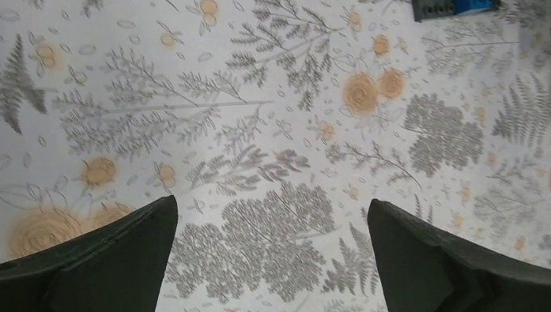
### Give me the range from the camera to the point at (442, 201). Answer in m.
0.38

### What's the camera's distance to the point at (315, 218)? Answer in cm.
31

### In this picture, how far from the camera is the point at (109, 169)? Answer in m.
0.24

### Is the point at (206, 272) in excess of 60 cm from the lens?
no

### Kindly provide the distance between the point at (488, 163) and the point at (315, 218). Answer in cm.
25

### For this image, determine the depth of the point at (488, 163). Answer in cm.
41

